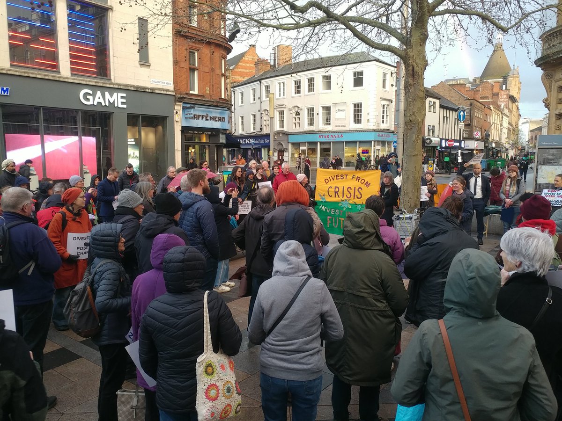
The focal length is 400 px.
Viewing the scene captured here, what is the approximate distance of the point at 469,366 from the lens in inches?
73.2

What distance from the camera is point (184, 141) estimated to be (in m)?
20.6

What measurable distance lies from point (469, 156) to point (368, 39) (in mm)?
44752

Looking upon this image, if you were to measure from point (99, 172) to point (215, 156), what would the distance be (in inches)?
311

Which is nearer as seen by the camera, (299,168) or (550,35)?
(550,35)

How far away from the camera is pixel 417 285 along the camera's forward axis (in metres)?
3.65

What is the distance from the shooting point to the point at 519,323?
2301mm

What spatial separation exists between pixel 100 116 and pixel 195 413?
16.2 m

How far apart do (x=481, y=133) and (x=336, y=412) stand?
7474cm

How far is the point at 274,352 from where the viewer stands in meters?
2.60

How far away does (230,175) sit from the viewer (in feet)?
29.5

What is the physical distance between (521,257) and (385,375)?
133 cm

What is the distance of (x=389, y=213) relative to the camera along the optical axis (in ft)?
26.9

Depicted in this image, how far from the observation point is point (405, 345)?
4.79m

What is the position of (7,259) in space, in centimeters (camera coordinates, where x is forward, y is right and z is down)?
(340, -231, 41)

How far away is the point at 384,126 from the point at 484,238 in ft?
107

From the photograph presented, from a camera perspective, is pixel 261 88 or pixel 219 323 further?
pixel 261 88

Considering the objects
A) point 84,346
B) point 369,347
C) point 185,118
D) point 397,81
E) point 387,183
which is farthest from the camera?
point 185,118

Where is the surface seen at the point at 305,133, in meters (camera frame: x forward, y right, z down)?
(45.12, 2.71, -8.71)

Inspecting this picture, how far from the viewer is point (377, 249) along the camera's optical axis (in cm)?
309

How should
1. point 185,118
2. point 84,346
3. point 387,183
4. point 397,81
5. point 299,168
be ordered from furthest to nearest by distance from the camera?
1. point 299,168
2. point 185,118
3. point 397,81
4. point 387,183
5. point 84,346

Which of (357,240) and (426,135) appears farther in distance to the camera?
(426,135)

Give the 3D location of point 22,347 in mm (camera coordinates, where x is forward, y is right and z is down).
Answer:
(1958, -1259, 670)
